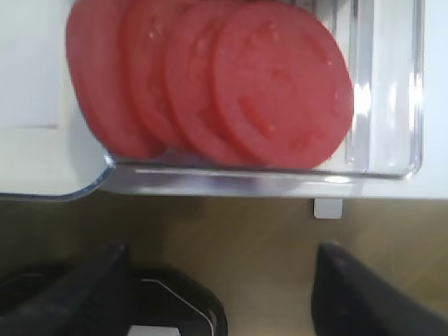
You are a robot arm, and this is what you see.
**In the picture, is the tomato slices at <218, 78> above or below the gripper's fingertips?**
The tomato slices at <218, 78> appears above the gripper's fingertips in the picture.

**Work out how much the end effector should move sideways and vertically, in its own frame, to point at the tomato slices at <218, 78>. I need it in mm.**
Left by 1 millimetre, then up by 40 millimetres.

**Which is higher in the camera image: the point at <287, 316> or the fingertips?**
The fingertips are higher in the camera image.

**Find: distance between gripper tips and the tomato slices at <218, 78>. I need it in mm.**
Approximately 95 millimetres.

